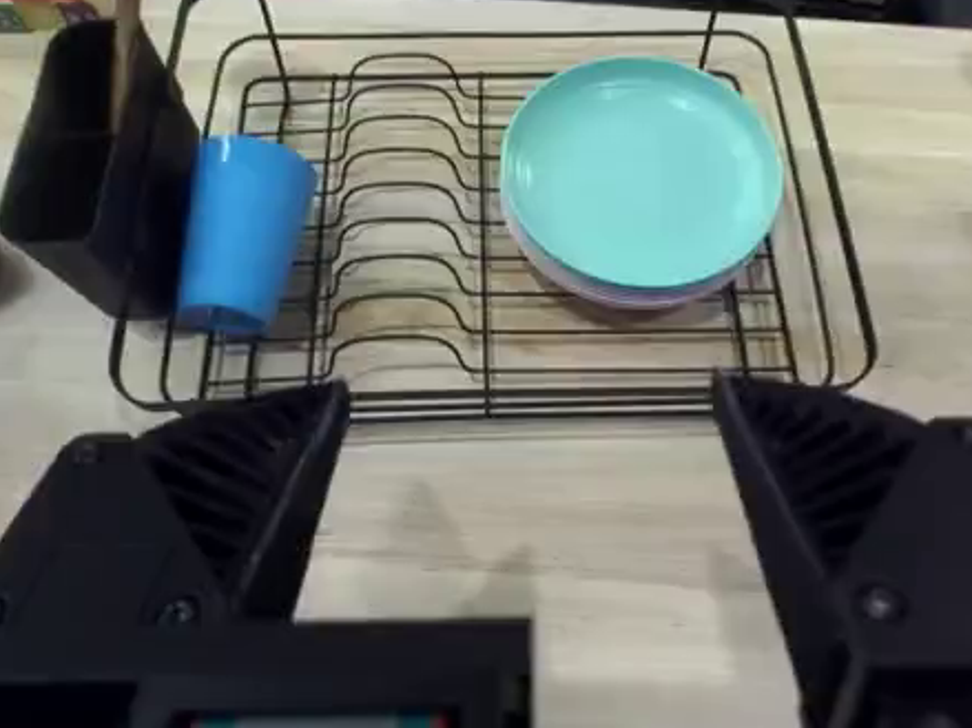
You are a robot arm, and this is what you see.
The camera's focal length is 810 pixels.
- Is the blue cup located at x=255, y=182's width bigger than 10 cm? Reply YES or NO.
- NO.
